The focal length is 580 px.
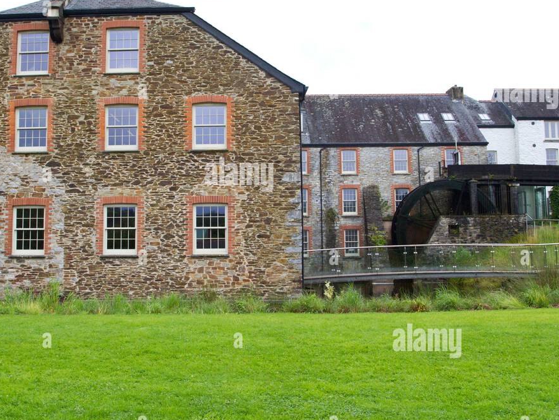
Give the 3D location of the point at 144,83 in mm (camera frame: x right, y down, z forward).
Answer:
(-4407, -4105, 18765)

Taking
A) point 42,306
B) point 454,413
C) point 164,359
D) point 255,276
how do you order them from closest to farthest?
point 454,413 < point 164,359 < point 42,306 < point 255,276

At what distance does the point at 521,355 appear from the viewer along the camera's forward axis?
872 centimetres

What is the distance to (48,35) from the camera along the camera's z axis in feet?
62.0

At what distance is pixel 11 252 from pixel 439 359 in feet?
47.8

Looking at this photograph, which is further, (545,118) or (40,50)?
(545,118)

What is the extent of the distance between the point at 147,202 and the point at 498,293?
1085 centimetres

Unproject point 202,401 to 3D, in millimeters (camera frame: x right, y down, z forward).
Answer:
(-869, 2148, 6537)

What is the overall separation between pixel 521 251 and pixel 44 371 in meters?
17.6

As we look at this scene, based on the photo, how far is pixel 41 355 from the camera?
8.64m

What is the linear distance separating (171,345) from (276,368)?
2080 mm

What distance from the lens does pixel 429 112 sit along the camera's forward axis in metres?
38.1

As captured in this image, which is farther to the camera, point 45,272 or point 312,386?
point 45,272

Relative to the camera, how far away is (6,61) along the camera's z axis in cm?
1876

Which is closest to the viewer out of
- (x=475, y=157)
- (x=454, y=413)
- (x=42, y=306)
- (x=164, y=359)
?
(x=454, y=413)

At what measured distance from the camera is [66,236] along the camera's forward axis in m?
18.3

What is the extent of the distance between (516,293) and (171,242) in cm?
1037

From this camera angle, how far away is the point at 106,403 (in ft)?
21.1

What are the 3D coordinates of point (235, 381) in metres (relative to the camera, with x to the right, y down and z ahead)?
(-0.56, 2.15, 7.36)

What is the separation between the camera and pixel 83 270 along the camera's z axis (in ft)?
59.6

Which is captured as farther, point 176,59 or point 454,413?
point 176,59

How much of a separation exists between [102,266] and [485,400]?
45.6 ft

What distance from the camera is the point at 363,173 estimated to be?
35638 mm
